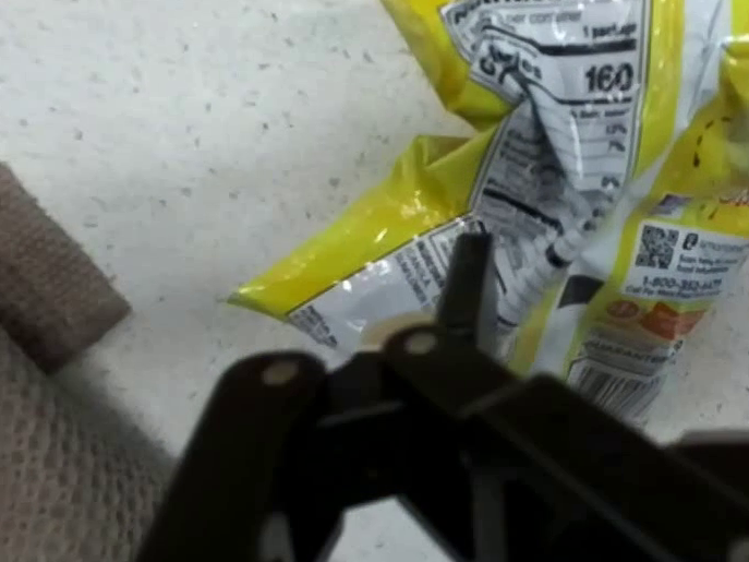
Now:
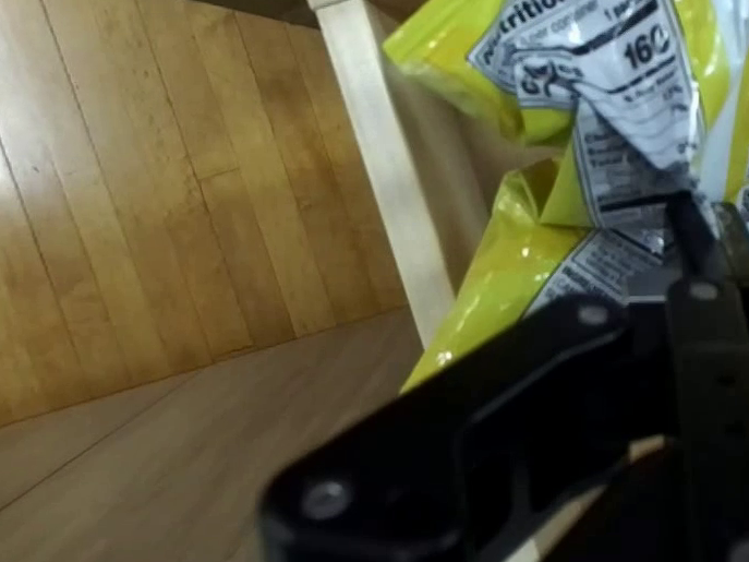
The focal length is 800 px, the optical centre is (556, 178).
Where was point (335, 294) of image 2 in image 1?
hidden
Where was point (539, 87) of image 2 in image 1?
moved
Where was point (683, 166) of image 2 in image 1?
moved
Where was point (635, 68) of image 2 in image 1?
moved
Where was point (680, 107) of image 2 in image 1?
moved
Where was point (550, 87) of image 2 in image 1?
moved
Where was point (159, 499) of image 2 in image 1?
hidden
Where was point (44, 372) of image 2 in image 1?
out of view
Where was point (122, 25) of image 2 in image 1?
out of view
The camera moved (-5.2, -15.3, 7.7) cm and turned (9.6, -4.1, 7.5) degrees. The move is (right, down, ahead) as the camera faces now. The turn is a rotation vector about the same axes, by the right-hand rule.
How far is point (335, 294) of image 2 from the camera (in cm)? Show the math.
Match in image 1: hidden, so can't triangulate
Depth by eye ≈ 103.4 cm
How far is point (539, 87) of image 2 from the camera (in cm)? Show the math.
Match in image 1: it moved, so can't triangulate
Depth by eye ≈ 15.4 cm
